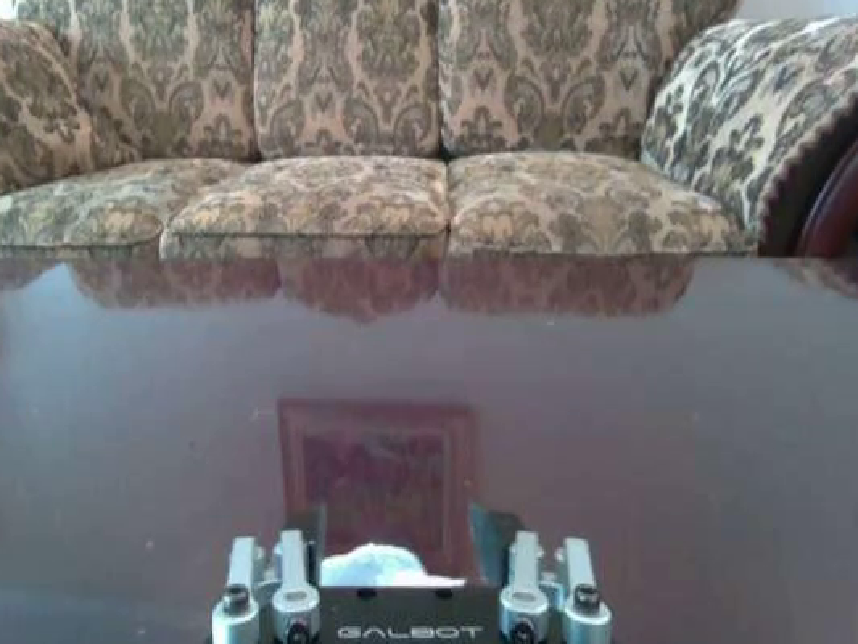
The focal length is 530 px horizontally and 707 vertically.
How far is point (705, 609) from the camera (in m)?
0.23
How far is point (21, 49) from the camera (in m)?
1.31
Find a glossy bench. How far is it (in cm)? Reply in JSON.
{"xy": [649, 446], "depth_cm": 32.7}
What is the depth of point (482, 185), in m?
1.09
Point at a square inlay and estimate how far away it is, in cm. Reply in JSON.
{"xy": [375, 459], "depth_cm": 33.0}
